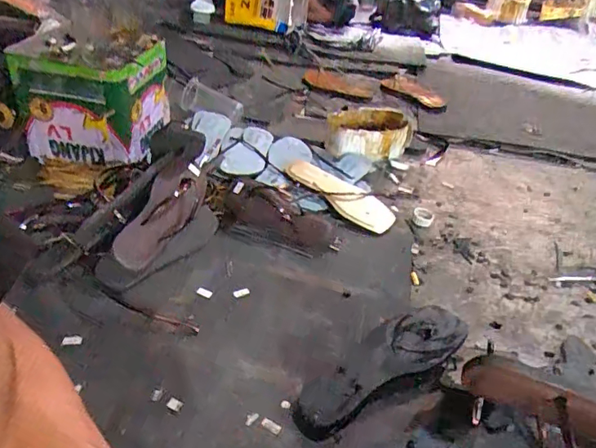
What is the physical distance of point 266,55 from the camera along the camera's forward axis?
1.628m

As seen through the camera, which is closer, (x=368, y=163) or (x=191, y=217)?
(x=191, y=217)

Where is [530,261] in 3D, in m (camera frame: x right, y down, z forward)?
(0.449, 0.072, 0.966)

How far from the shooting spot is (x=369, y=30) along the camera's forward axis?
1714 millimetres

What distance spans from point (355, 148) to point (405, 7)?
0.924 metres

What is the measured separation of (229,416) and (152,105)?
707mm

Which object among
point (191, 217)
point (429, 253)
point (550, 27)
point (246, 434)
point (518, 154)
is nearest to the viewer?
point (246, 434)

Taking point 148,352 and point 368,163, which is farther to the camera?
point 368,163

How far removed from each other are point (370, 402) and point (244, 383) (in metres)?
0.165

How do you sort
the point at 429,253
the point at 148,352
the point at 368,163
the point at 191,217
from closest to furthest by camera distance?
the point at 148,352
the point at 191,217
the point at 429,253
the point at 368,163

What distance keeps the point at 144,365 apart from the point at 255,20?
135.2cm

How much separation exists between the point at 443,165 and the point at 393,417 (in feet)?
2.525

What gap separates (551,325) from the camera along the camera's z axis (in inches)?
31.45

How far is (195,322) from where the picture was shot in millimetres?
729

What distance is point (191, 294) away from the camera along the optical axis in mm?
768

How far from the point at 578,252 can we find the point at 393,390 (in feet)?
1.876

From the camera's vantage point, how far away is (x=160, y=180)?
0.818m

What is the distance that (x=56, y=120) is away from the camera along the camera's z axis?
982 millimetres

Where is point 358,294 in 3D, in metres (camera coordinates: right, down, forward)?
(0.095, 0.112, 0.793)

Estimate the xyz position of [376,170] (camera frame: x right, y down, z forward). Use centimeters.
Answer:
(18.2, -12.4, 115.6)

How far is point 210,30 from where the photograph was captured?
1.748m

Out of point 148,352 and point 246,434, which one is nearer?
point 246,434

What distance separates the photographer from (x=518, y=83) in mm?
1573
